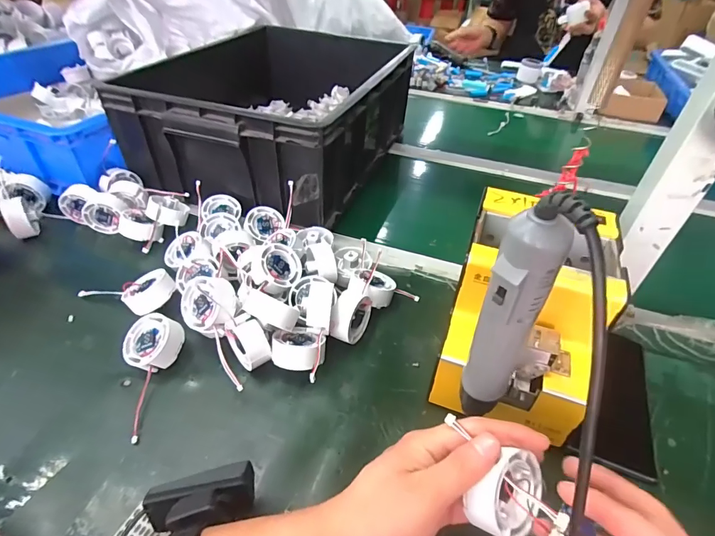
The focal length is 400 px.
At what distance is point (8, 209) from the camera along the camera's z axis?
1.758ft

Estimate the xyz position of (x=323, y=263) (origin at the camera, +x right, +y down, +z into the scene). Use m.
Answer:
(-0.041, -0.006, 0.484)

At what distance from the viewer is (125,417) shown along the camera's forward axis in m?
0.377

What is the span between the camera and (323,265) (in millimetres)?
483

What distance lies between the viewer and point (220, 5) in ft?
2.743

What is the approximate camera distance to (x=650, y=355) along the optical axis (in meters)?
0.438

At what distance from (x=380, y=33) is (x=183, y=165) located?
76.4 cm

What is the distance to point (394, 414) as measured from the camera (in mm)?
381

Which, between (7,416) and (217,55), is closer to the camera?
(7,416)

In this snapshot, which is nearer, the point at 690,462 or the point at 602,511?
the point at 602,511

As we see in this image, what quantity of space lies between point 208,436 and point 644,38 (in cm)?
162.8

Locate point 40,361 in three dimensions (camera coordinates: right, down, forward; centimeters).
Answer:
(-32.8, 9.7, 41.8)

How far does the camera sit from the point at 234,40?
803 mm

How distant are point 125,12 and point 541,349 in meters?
0.962

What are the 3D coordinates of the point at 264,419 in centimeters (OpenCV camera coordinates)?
(-8.8, 14.2, 38.0)

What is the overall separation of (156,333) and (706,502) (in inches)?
20.29

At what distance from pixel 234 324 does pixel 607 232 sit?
363mm

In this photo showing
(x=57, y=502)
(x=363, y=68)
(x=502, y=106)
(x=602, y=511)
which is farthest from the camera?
(x=502, y=106)

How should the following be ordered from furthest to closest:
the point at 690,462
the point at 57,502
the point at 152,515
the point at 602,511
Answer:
the point at 690,462, the point at 57,502, the point at 152,515, the point at 602,511

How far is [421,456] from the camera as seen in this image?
25.3 centimetres

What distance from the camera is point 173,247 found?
0.515 meters

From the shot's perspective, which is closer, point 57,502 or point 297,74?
point 57,502

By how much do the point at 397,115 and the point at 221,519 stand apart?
0.761 metres
